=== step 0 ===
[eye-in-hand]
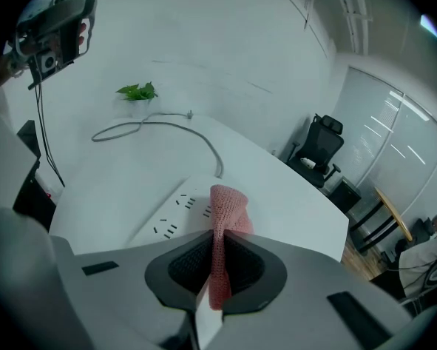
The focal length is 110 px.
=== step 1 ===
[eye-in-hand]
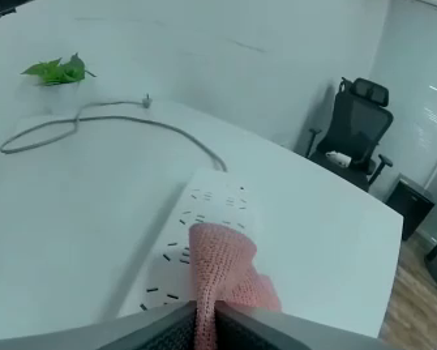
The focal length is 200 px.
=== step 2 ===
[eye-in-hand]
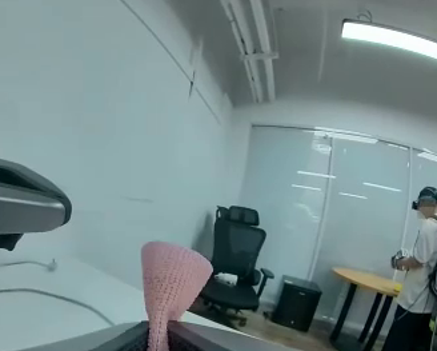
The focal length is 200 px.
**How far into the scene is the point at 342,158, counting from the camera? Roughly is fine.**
I'd say 2702 mm.

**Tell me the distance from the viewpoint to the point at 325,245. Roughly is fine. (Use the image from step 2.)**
The point at 325,245 sits about 2510 mm away.

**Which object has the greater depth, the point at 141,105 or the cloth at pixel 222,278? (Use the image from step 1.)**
The point at 141,105 is the farther one.

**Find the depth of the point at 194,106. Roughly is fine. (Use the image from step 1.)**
998 mm from the camera.

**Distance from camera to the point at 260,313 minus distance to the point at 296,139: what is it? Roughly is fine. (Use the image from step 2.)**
Around -729 mm, I think.

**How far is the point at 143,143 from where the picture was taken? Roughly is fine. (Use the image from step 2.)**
It's roughly 1239 mm from the lens.

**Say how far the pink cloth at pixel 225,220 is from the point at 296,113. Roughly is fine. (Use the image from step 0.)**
About 1864 mm, straight-line.

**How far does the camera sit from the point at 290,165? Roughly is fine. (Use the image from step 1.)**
About 432 mm from the camera.

